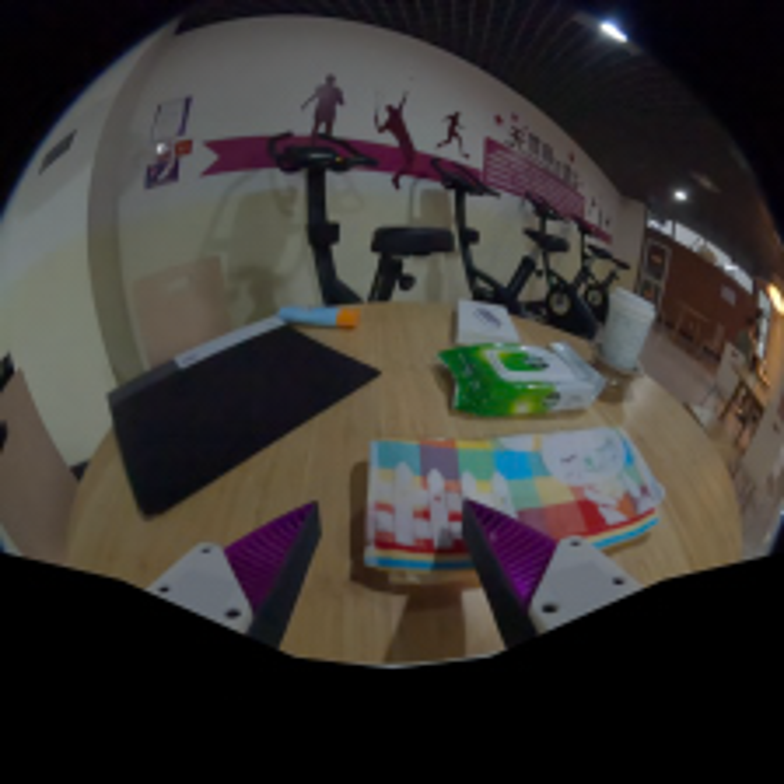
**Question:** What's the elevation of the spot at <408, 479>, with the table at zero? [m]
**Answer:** 0.019

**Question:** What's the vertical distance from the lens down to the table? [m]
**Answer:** 0.203

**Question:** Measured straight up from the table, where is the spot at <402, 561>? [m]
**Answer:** 0.017

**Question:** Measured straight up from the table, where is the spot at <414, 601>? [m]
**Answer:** 0.000

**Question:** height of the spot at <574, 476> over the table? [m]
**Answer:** 0.015

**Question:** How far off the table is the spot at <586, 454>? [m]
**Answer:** 0.017

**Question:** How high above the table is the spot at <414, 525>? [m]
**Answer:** 0.017

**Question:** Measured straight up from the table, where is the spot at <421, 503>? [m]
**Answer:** 0.017

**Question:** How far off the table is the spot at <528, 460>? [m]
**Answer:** 0.016

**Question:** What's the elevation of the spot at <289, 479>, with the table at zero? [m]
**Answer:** 0.000

